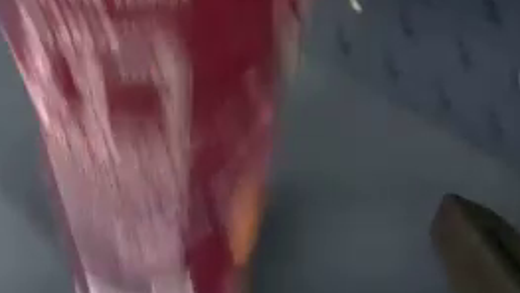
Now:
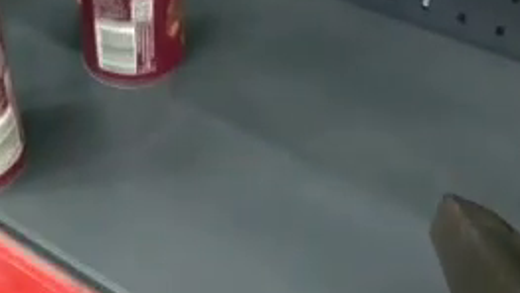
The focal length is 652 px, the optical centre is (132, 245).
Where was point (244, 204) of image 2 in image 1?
out of view
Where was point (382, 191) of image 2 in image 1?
out of view
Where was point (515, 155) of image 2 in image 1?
out of view
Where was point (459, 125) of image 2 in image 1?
out of view
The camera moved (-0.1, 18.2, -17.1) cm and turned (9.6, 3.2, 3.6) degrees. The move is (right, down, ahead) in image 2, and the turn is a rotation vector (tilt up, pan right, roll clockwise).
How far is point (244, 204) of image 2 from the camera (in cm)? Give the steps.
Same point in image 1: out of view, so can't triangulate
Estimated depth ≈ 34.6 cm
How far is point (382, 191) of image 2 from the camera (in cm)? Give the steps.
Same point in image 1: out of view, so can't triangulate
Estimated depth ≈ 35.0 cm
